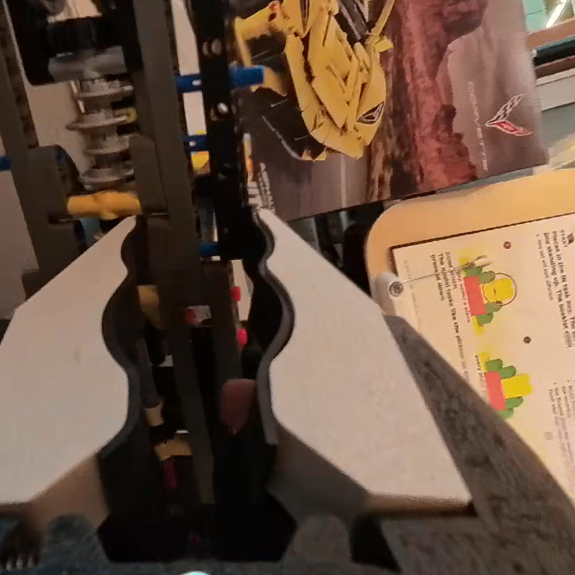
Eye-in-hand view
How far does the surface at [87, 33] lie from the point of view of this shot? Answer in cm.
11.9 centimetres.

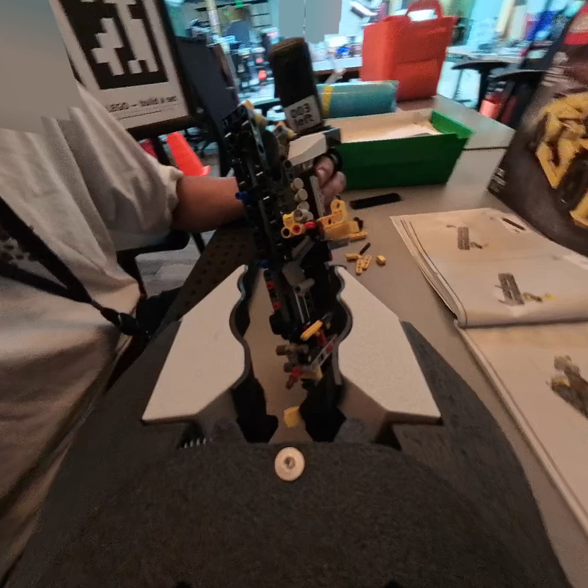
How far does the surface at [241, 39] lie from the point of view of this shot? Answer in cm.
417.2 centimetres.

